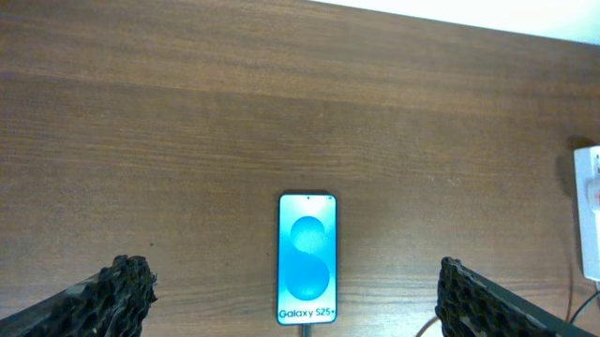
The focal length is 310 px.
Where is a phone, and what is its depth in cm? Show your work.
Pixel: (307, 256)
Endpoints: (277, 259), (336, 259)
Apparent size = 336 - 277 = 59 px
Physical size: about 7.3 cm
Depth = focal length * physical size / apparent size = 310 * 7.3 / 59 = 38.4 cm
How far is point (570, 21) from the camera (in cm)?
48.0
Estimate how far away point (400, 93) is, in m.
0.445
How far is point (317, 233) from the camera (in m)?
0.383
